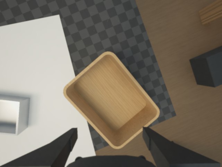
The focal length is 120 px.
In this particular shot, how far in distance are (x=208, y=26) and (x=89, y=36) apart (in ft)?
5.103

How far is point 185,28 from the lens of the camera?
1291mm

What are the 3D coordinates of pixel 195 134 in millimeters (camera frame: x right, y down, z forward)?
(1013, 609, 1447)

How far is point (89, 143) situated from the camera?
36.9 cm

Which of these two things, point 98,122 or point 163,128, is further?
point 163,128

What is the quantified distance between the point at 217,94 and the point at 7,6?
6.196 ft

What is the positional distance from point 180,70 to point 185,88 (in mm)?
223

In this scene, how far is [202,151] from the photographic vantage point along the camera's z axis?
1482mm

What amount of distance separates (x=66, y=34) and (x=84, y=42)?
5.2 cm

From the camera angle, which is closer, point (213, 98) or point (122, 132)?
point (122, 132)

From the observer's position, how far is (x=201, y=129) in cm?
144.5

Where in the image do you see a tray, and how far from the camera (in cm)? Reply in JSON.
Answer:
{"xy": [11, 114], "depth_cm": 34.0}

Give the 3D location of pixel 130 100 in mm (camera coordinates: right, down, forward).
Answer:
(57, 50, 359)

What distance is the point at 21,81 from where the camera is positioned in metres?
0.334

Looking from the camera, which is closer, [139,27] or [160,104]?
[139,27]

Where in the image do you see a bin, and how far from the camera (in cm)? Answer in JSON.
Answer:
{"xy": [111, 100], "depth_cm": 35.5}

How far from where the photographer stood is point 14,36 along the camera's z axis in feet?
1.049

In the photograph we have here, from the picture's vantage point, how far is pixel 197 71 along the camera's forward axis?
50.16 inches

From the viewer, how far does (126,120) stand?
1.201 ft
